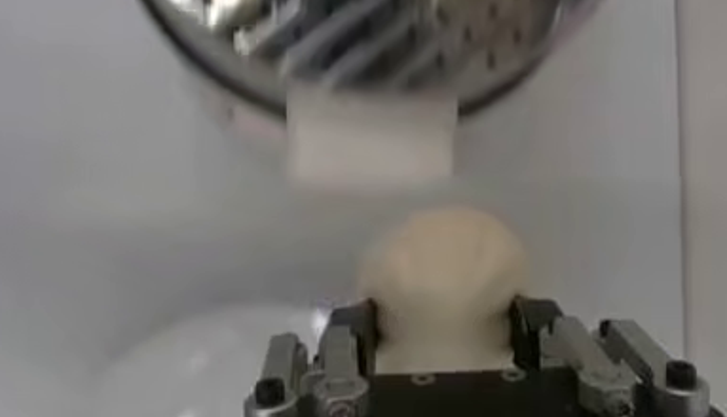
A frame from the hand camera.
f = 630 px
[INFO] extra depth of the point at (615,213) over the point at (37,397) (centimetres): 7.8
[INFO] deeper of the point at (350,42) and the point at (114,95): point at (114,95)
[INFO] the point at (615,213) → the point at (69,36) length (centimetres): 47.8
